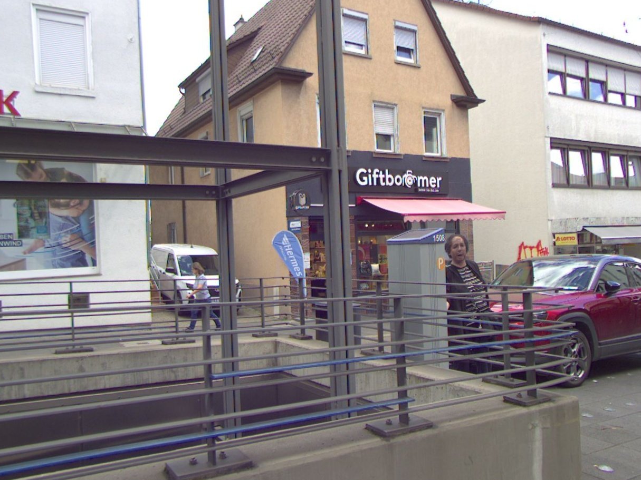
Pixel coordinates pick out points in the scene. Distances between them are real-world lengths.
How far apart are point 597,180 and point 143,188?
23.1m

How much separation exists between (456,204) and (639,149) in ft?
46.7

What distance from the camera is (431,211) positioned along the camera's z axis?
47.0 ft

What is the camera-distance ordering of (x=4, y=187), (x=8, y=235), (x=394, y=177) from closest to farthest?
(x=4, y=187), (x=8, y=235), (x=394, y=177)

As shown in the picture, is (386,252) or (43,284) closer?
(386,252)

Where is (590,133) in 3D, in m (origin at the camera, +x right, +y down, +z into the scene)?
(10.96, -4.19, 22.37)

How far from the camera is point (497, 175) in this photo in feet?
72.7

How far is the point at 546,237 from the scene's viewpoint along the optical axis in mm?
20645

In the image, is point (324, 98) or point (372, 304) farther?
point (372, 304)

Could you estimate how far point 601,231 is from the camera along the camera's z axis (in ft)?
63.8

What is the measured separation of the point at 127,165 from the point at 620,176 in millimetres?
21793

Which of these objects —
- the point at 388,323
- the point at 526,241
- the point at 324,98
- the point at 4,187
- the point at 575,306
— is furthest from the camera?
the point at 526,241

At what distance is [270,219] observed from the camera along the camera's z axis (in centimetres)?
1428

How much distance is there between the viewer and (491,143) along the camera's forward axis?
2232 centimetres

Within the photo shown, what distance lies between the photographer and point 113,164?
11.2 m

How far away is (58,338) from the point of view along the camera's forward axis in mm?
9362

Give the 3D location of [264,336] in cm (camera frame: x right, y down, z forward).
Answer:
(-115, 185, 1025)

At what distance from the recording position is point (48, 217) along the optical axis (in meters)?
10.5

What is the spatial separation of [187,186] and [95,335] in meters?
6.67

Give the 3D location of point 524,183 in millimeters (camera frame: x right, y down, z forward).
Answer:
(7938, -2132, 21186)

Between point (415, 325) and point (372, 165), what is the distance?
11.4m

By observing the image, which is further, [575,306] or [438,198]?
[438,198]

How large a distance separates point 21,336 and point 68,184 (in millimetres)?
7228
